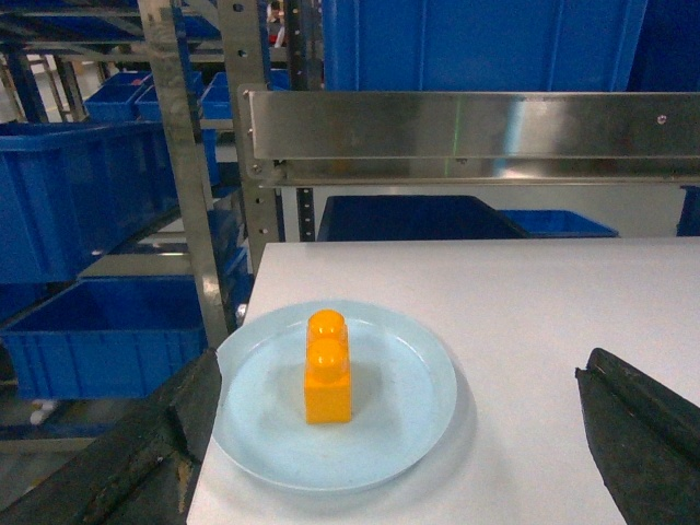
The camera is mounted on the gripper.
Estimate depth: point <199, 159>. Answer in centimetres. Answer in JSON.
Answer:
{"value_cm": 58.3}
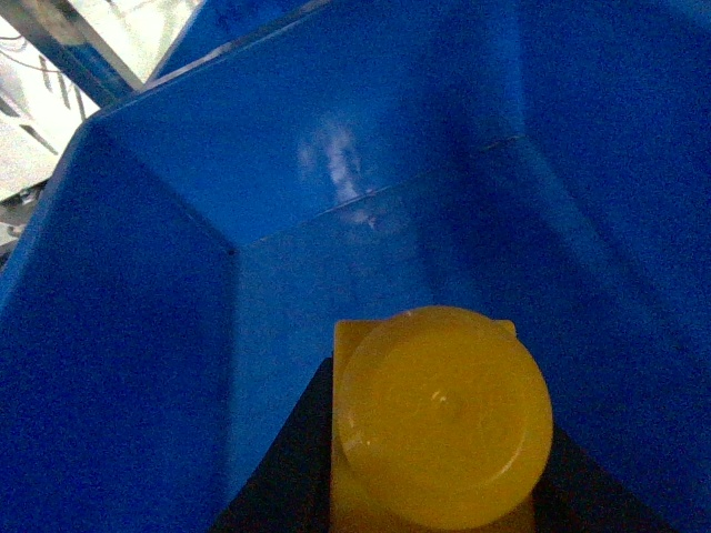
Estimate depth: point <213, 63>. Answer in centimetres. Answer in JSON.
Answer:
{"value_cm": 32.0}
